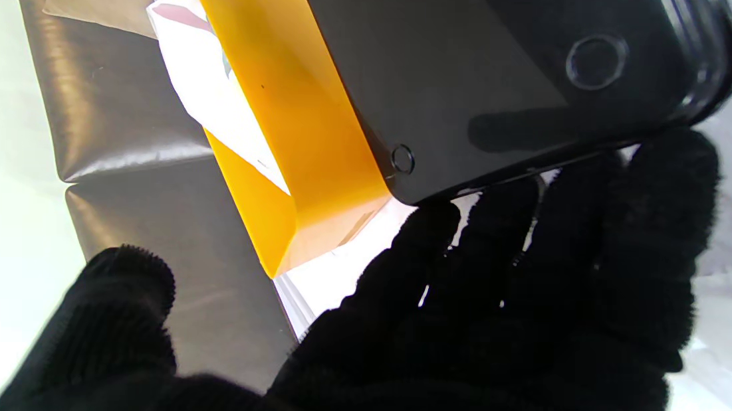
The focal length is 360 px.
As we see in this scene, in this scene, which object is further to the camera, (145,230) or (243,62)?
(145,230)

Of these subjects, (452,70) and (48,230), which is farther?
(48,230)

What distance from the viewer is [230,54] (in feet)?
0.561

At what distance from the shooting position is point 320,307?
0.364m

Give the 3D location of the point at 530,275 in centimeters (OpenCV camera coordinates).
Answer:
(4.5, 1.9, 9.8)

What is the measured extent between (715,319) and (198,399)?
0.130 meters

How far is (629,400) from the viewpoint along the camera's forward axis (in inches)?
2.82

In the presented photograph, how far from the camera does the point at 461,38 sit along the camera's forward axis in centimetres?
11.4

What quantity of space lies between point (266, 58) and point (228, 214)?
14.70 inches

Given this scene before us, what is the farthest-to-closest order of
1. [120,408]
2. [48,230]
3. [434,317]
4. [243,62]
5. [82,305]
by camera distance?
[48,230] → [243,62] → [434,317] → [82,305] → [120,408]

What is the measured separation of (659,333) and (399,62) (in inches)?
4.55

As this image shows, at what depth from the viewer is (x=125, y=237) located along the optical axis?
44.4cm

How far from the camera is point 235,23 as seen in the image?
0.589ft

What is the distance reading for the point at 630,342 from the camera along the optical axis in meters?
0.077

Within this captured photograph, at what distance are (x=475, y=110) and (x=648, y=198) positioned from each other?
5.7cm

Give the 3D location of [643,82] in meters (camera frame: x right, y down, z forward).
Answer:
(0.064, -0.028, 0.081)

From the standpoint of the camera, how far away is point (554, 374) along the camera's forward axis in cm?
7.9

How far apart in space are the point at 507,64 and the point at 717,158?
2.21 inches

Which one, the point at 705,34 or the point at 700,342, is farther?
the point at 700,342

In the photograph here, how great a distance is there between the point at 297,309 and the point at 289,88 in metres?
0.318

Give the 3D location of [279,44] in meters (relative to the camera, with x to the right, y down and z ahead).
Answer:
(-0.043, -0.081, 0.184)

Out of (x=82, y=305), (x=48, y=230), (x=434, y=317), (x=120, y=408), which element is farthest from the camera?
(x=48, y=230)

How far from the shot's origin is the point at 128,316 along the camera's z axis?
0.291 ft
